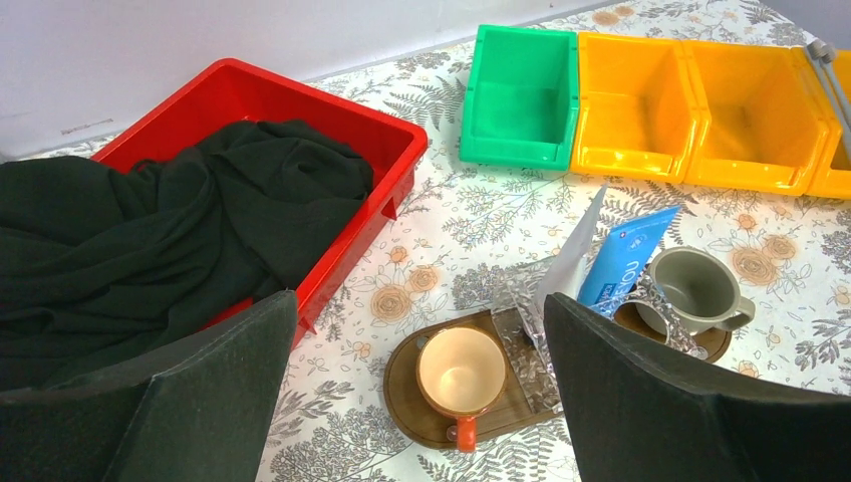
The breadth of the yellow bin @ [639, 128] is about 12.0cm.
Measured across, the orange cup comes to 5.9cm.
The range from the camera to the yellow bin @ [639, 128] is 53.5cm.
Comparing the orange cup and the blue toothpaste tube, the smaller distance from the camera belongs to the blue toothpaste tube.
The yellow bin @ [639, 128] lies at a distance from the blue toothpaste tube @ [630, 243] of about 34.2cm.
